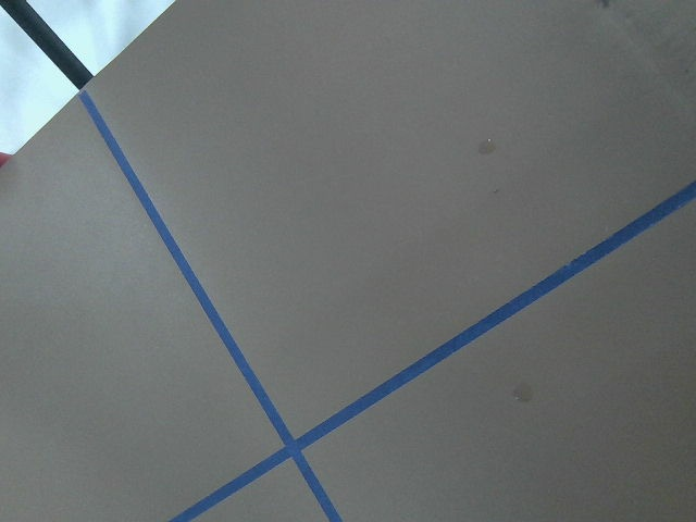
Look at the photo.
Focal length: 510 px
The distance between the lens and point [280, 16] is 44 cm.
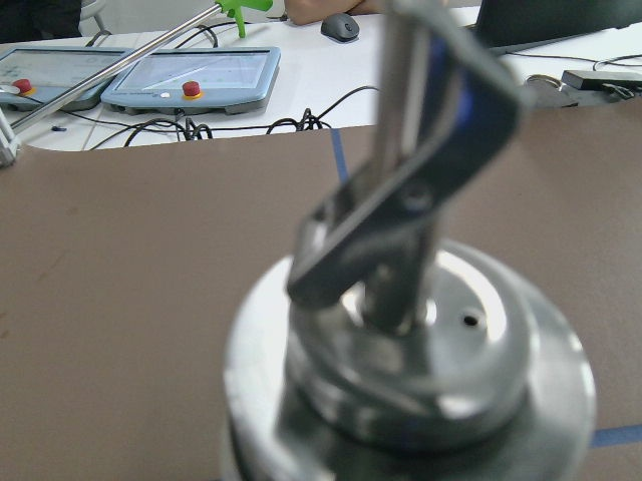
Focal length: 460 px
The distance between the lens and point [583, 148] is 53 cm.
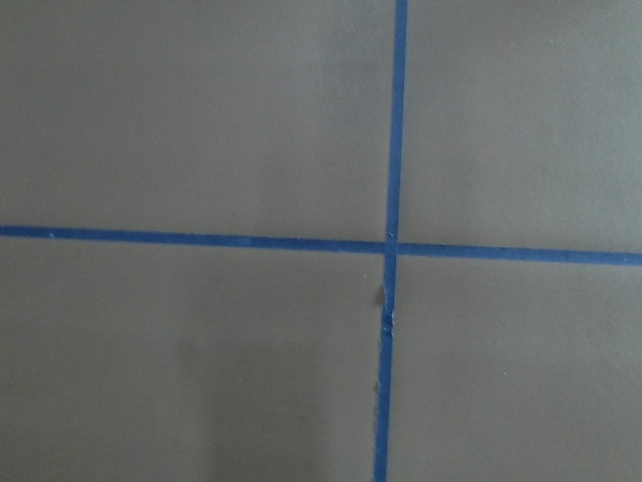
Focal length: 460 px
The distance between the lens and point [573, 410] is 36 cm.
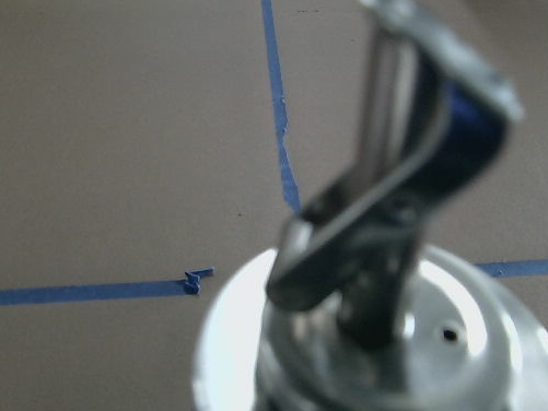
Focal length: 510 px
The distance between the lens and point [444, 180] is 10 cm.
